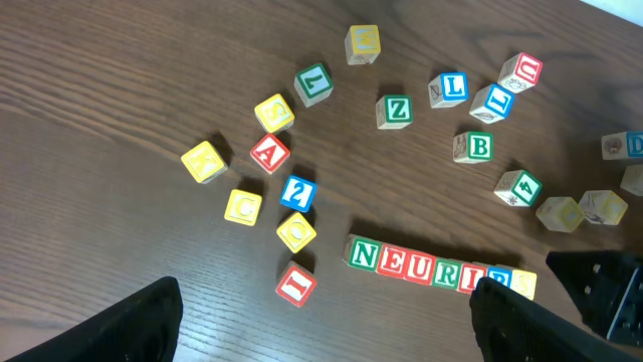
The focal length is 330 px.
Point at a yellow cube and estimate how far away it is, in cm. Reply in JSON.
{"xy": [295, 231], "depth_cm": 32.0}
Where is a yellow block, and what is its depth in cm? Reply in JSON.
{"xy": [244, 202], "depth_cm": 31.4}
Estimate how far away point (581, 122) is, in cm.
40.9
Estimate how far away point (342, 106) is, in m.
0.365
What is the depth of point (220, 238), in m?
0.338
